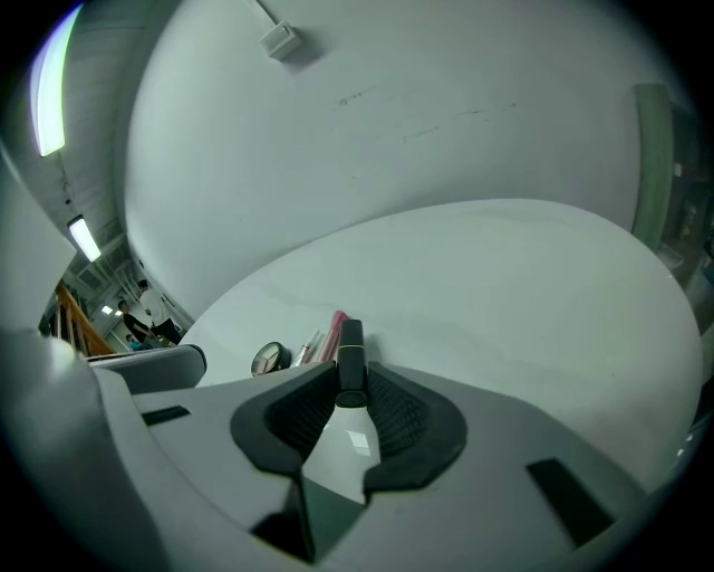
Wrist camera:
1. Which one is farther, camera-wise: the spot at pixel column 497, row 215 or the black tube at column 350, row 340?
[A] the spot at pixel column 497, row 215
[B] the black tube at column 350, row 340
[A]
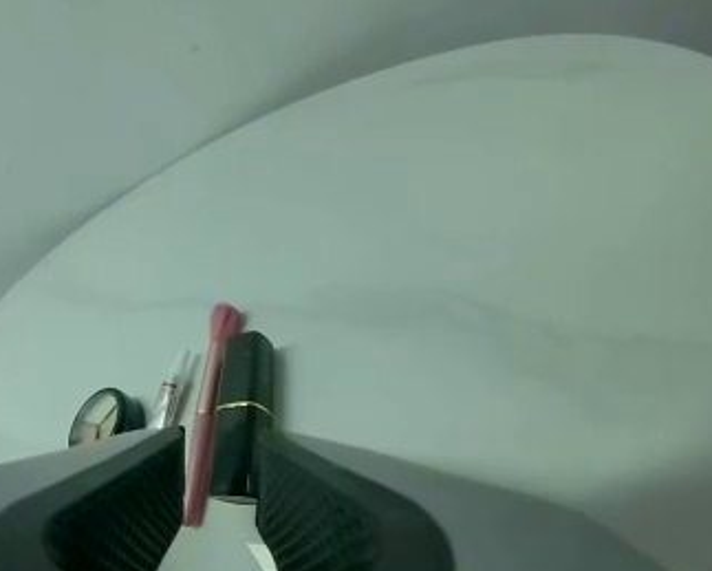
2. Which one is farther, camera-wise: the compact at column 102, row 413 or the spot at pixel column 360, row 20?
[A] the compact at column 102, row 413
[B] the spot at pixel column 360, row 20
[B]
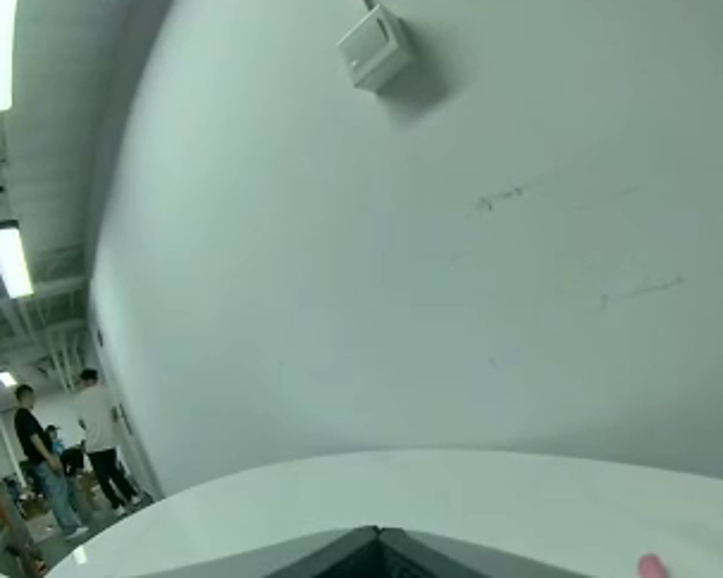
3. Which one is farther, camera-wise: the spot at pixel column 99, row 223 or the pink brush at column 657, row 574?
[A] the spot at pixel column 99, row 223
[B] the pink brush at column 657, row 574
[A]
